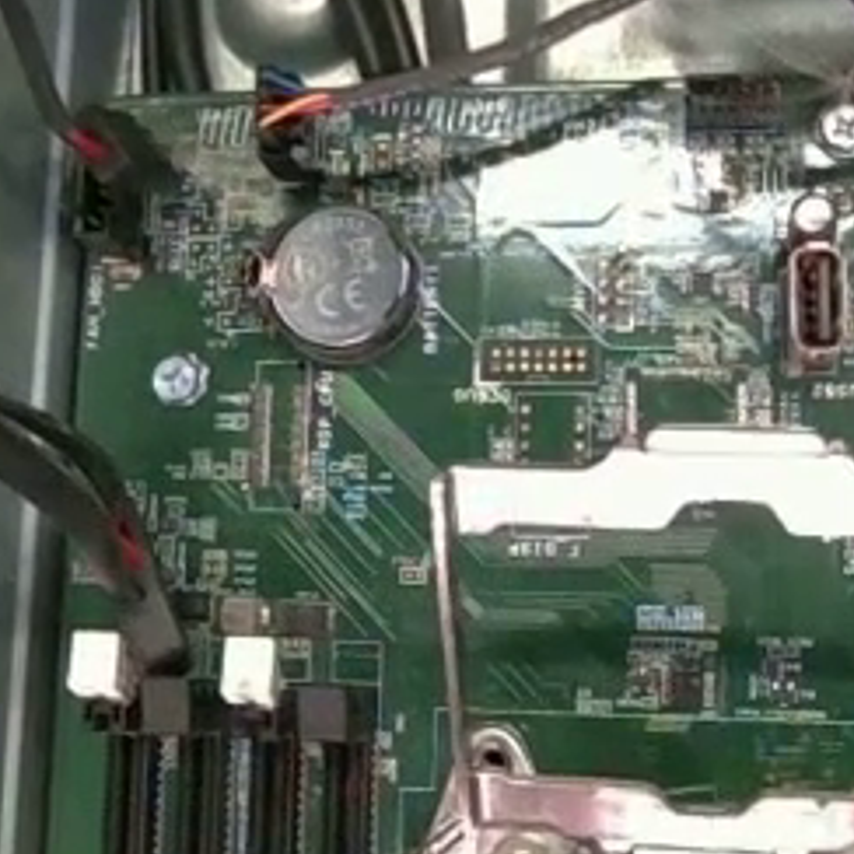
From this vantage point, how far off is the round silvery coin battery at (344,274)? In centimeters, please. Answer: 19 cm
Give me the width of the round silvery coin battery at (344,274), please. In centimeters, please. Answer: 2 cm
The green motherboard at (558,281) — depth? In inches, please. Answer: 8 in
